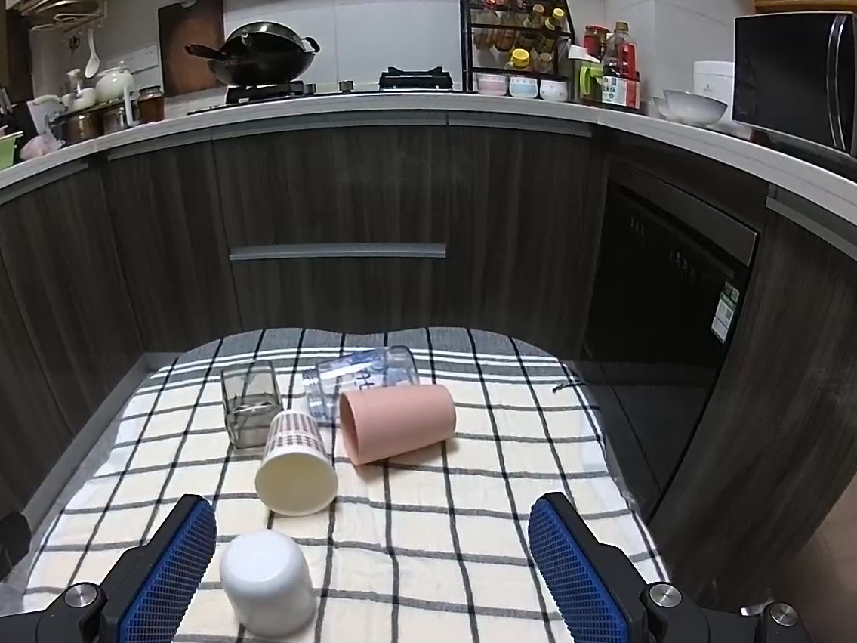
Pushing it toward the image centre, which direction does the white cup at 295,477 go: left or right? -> right
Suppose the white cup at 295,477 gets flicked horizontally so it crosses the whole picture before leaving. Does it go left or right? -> right
